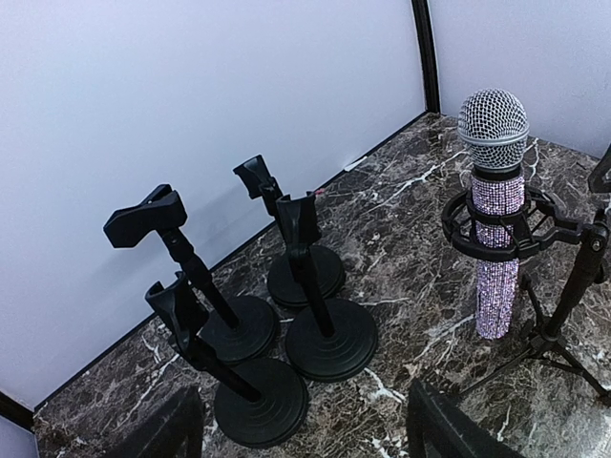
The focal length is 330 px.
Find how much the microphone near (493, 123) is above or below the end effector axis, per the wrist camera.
Up: 0.08 metres
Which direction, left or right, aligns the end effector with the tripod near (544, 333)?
Right
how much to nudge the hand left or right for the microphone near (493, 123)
Right: 0.12 metres
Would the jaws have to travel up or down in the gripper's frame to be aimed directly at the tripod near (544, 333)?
Down
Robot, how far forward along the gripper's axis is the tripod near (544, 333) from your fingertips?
0.12 metres
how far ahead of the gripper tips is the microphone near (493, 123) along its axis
0.12 metres
